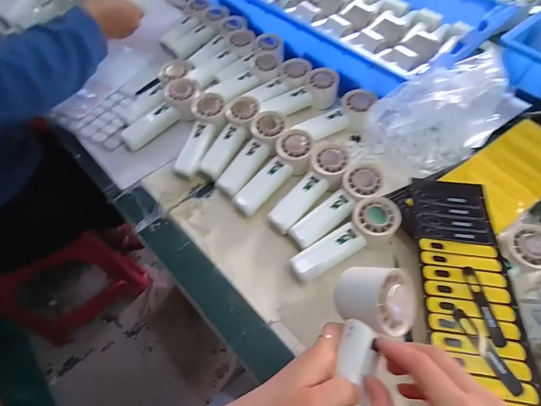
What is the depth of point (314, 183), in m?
0.426
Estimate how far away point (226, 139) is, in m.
0.485
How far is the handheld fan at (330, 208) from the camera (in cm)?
43.3
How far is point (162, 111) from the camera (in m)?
0.499
